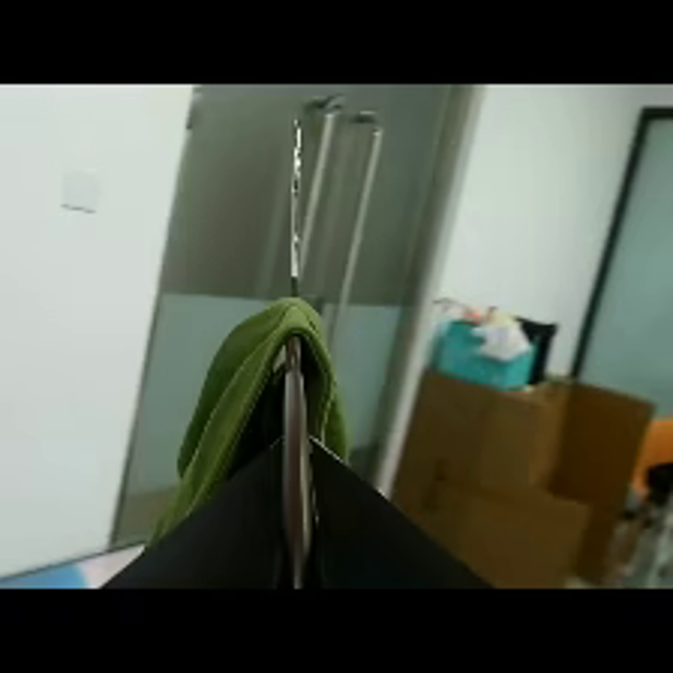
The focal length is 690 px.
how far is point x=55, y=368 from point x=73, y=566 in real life Approx. 0.4 meters
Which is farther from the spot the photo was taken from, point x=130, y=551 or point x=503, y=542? Point x=503, y=542
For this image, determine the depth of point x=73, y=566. Approx. 1.2 meters
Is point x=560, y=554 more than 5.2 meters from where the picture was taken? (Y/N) N
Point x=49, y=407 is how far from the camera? Approx. 1.1 meters
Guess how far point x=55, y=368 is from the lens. Approx. 1.1 meters
